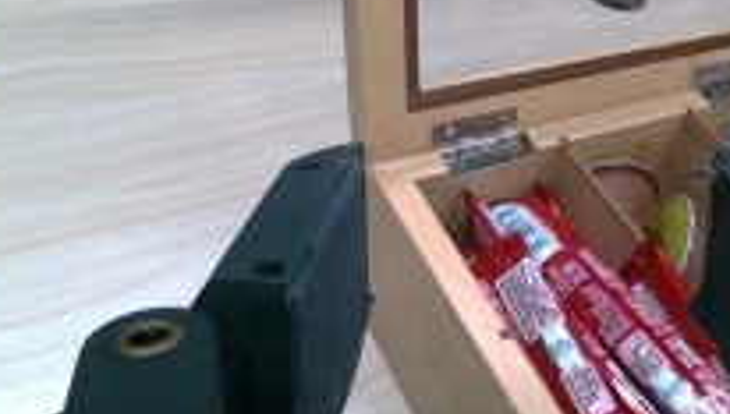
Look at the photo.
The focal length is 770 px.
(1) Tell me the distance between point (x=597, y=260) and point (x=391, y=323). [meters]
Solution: 0.080 meters.
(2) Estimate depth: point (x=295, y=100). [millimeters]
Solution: 408 millimeters.
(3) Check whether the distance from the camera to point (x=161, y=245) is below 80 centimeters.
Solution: Yes.
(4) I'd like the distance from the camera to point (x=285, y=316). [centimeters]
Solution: 7.6 centimeters.
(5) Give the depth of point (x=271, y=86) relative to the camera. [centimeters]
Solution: 41.3 centimeters.
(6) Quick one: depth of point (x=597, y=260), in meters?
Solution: 0.265 meters.
